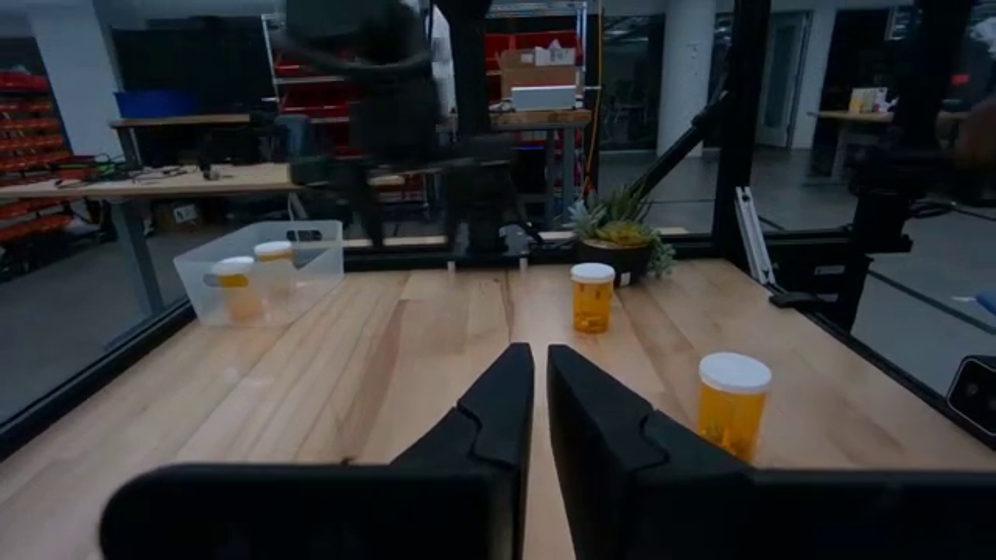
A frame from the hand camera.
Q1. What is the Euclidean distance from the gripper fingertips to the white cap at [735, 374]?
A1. Around 27.3 cm, I'd say.

